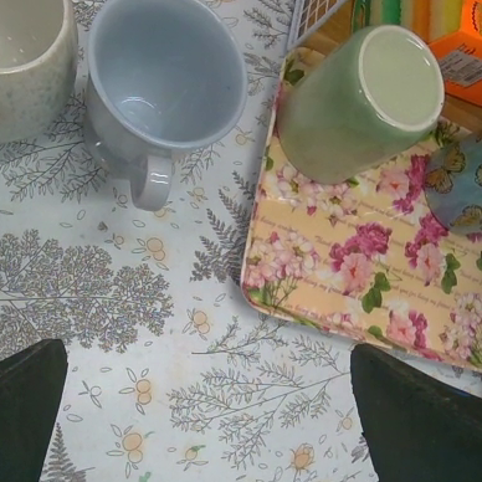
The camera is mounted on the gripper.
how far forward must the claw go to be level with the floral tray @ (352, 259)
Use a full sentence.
Measured along the approach axis, the fingertips are short of the floral tray by 19.3 cm.

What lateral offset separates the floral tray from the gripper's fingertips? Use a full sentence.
To be in line with the floral tray, the fingertips should slide 11.4 cm right.

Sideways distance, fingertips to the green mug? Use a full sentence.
In the left-right direction, the green mug is displaced from the claw by 9.9 cm right.

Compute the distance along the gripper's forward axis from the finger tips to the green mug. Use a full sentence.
To be level with the green mug, the gripper must still advance 20.3 cm.

